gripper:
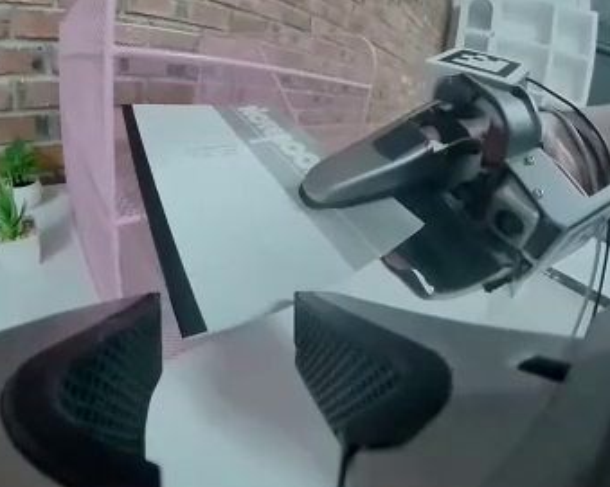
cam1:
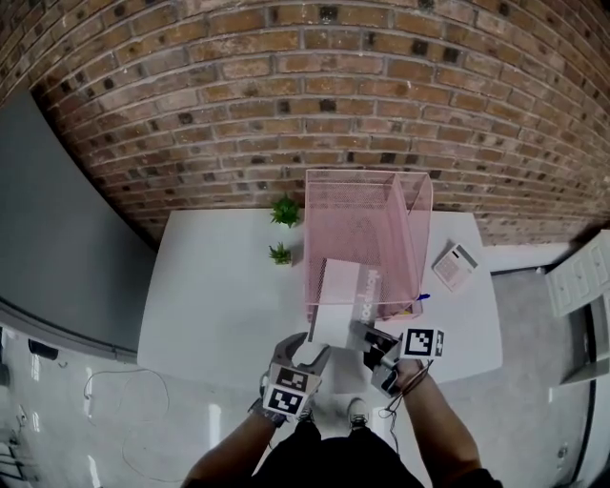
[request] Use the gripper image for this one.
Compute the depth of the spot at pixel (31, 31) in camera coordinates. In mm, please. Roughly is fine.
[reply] Its depth is about 182 millimetres.
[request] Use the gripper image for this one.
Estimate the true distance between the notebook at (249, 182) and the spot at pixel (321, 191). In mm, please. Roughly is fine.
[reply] Roughly 40 millimetres.
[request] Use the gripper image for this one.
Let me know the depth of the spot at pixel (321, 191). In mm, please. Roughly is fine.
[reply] It's about 147 millimetres away.
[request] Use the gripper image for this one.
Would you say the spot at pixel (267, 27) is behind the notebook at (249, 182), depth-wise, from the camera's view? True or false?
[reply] True
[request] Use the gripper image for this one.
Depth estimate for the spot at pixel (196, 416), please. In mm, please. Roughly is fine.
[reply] About 202 millimetres from the camera.
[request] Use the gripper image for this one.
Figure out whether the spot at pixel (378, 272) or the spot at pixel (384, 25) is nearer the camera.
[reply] That would be the spot at pixel (378, 272).
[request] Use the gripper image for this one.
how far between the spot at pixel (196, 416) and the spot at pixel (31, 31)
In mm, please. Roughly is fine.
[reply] It comes to 543 millimetres.
